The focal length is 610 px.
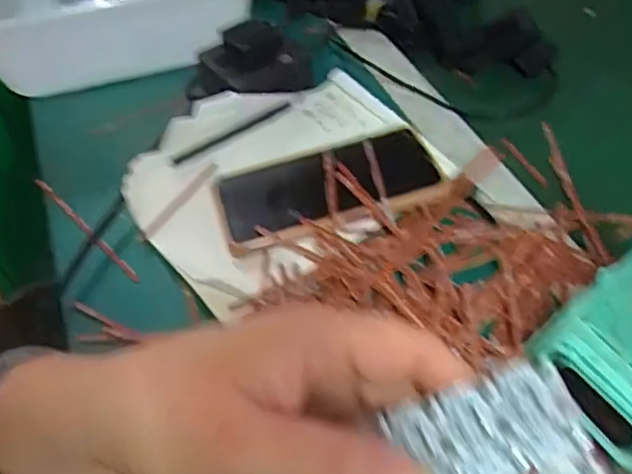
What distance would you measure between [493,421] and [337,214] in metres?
0.257

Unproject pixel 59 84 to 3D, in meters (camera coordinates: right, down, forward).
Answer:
(-0.236, -0.141, 0.565)

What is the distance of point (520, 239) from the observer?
0.413 m

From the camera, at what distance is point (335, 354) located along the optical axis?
198mm

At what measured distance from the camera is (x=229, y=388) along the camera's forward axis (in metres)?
0.179

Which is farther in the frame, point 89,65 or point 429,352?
point 89,65

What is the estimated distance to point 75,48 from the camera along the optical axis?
1.712 ft

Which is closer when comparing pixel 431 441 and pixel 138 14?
pixel 431 441

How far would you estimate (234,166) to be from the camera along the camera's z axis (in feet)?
1.569

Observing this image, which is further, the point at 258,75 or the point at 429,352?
the point at 258,75

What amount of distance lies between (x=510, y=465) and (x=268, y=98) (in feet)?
1.295

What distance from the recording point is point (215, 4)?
0.515m

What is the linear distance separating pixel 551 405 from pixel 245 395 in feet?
0.292

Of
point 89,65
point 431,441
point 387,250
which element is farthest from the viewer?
point 89,65

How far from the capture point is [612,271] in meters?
0.321

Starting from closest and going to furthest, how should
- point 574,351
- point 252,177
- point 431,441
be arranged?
point 431,441, point 574,351, point 252,177

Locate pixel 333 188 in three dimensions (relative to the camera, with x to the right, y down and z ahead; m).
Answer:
(0.013, -0.035, 0.449)

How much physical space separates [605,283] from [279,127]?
28.8cm

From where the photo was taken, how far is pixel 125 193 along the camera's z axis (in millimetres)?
452

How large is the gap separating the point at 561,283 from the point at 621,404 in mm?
110

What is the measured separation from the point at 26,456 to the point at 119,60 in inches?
16.42

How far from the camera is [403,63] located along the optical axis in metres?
0.646

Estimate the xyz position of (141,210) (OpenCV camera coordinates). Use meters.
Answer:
(-0.130, -0.019, 0.455)
